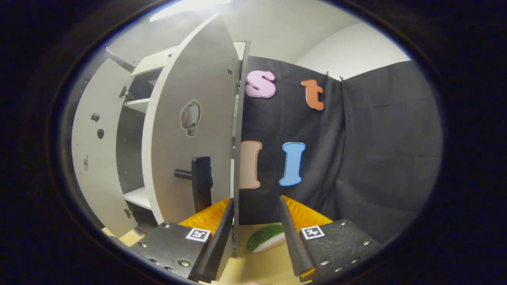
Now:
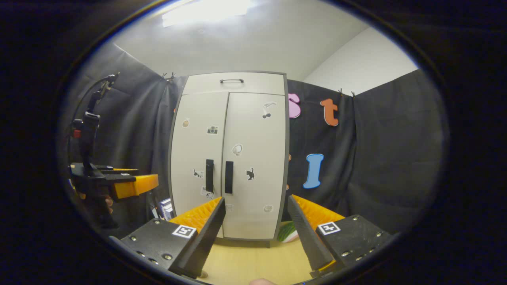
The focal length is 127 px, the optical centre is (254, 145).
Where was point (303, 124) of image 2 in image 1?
[278, 106]
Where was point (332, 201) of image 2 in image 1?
[317, 201]
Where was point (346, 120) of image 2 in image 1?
[333, 105]
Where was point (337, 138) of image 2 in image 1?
[322, 125]
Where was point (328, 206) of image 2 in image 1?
[314, 206]
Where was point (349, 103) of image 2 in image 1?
[336, 87]
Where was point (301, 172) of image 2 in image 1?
[277, 165]
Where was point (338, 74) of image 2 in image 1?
[326, 60]
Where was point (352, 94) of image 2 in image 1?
[341, 78]
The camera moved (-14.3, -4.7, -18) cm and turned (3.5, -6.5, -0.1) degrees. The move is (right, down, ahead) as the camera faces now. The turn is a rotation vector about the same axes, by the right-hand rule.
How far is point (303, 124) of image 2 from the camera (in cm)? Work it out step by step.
Same point in image 1: (278, 106)
Lens distortion: too large to triangulate
Estimated depth ≈ 91.1 cm
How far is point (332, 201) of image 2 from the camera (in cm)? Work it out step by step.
Same point in image 1: (317, 201)
Lens distortion: too large to triangulate
Estimated depth ≈ 90.8 cm
